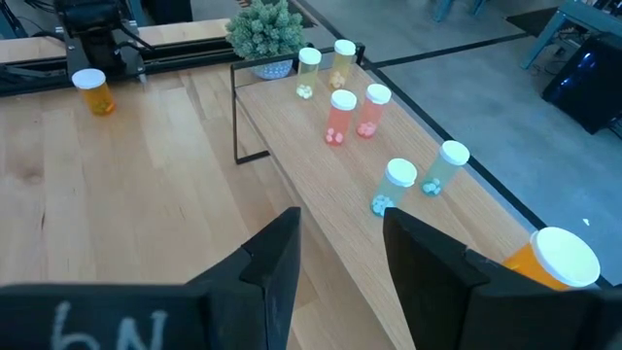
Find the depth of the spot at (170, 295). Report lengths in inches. 1.3in
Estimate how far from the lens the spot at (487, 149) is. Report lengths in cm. 194.2cm
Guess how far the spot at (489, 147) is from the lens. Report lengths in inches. 76.9in
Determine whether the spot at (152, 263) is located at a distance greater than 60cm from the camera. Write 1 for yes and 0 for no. 0
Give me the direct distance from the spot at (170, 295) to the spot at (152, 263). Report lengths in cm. 41.5cm
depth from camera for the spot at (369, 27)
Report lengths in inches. 109.5in
